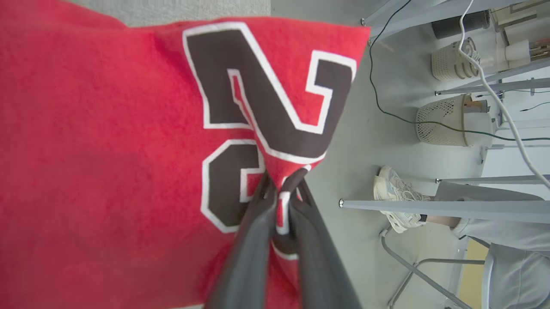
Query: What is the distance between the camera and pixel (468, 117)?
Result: 45.0in
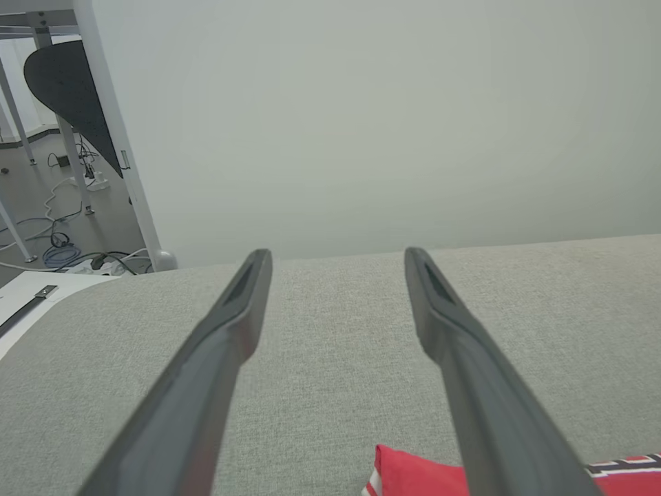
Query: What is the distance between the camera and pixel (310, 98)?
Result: 22.0in
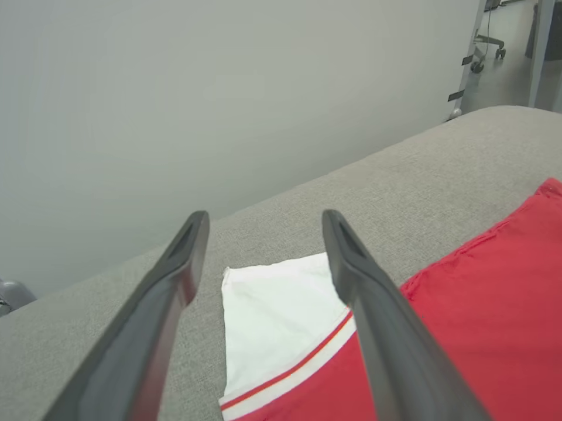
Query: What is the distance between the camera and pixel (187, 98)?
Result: 18.9in
